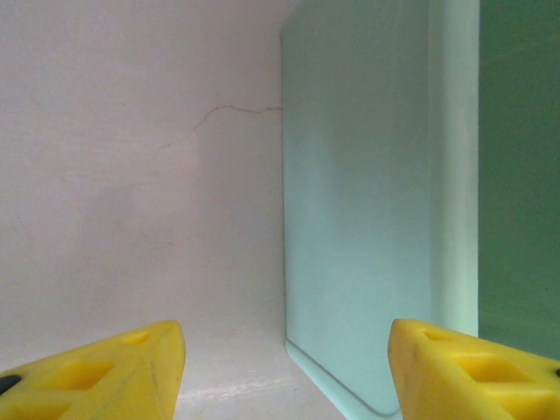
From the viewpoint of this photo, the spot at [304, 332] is 26.6 cm away.
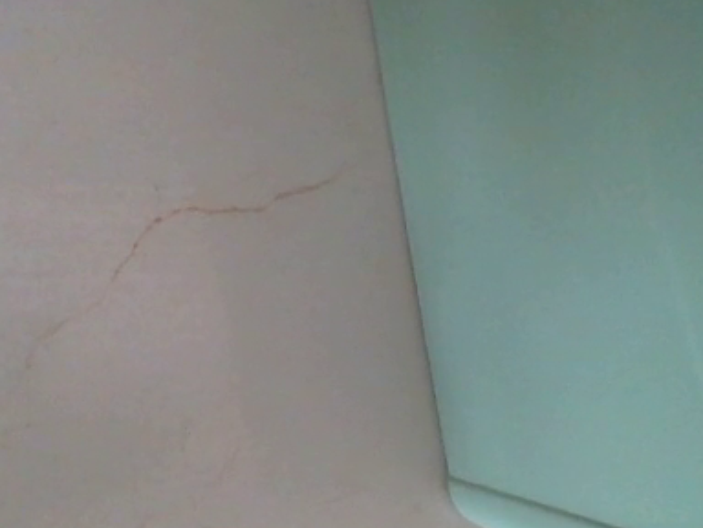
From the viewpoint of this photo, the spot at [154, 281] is 25.4 cm away.
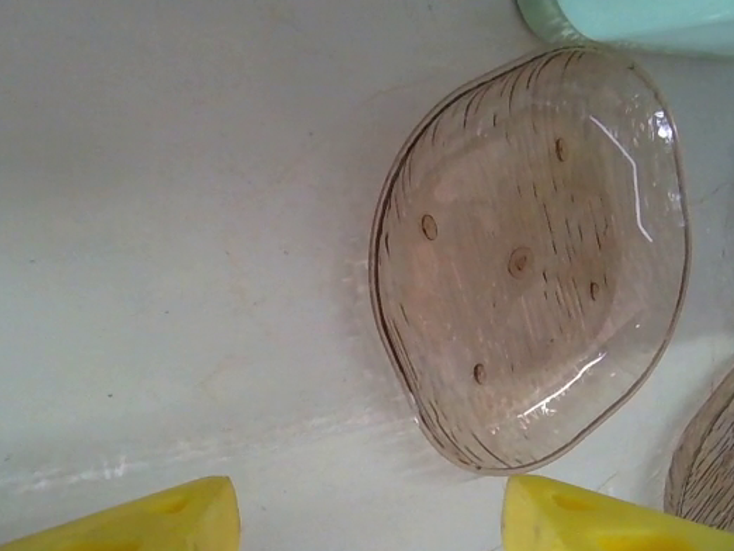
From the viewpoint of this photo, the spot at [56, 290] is 13.7 cm away.
